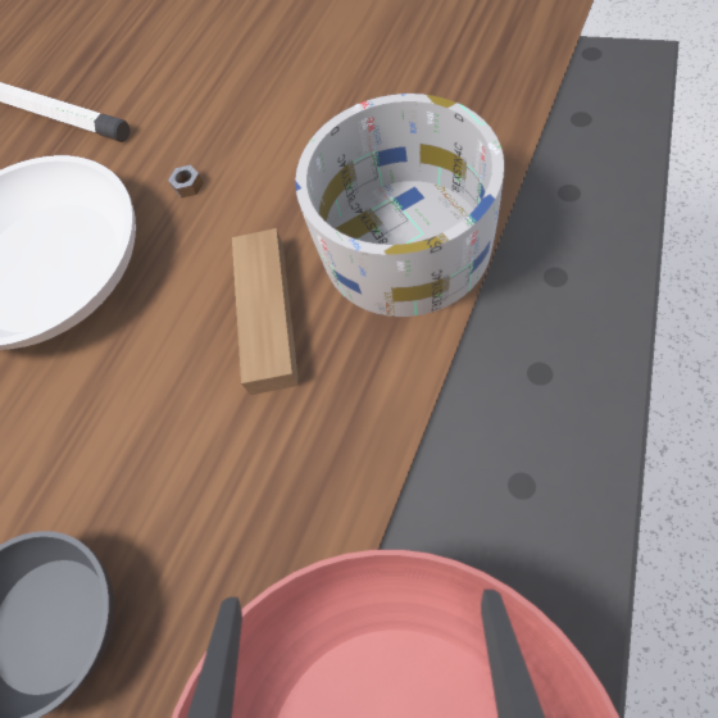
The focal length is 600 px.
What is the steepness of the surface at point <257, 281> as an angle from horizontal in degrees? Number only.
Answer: 0
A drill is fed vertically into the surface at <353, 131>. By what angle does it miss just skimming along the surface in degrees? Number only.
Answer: 1
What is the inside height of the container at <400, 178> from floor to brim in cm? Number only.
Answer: 4.2
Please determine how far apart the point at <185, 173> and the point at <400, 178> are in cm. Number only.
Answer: 10.3
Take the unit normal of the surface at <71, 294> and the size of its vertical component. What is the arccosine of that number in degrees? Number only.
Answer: 0
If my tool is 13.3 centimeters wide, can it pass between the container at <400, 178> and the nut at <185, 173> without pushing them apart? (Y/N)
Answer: N
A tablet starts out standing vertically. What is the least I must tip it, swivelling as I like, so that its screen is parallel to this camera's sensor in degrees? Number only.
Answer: 63
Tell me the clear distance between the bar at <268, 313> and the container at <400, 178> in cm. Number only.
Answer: 1.6
